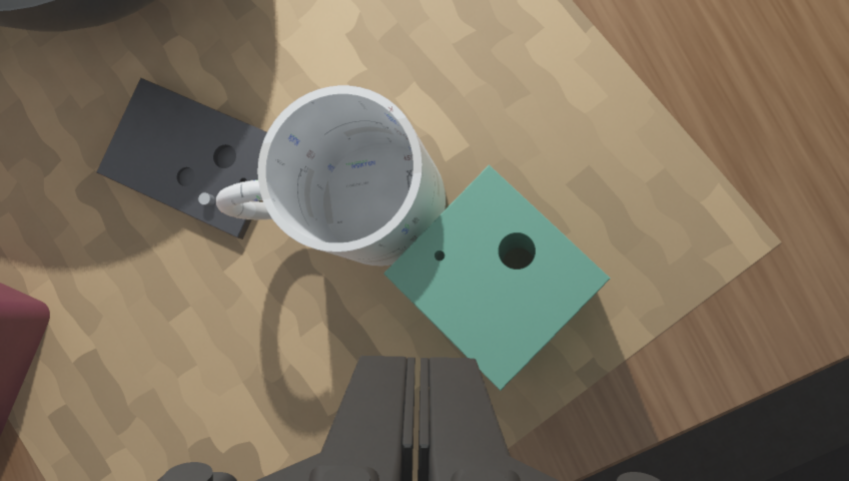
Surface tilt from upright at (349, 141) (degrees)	0 deg
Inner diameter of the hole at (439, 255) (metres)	0.005 meters
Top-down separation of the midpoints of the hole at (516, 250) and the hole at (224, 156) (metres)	0.187 meters
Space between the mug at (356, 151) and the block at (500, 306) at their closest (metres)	0.007 meters
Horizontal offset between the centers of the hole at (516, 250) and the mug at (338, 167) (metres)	0.089 meters
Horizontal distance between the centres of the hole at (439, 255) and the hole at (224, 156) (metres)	0.154 meters
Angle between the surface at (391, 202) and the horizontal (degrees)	0 deg
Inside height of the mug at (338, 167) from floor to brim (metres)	0.097 meters
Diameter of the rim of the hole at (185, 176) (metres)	0.012 meters
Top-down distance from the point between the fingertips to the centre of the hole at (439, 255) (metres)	0.050 meters
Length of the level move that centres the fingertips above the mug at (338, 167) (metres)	0.107 meters
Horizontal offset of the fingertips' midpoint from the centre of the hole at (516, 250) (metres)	0.048 meters
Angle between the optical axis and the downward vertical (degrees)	10 deg
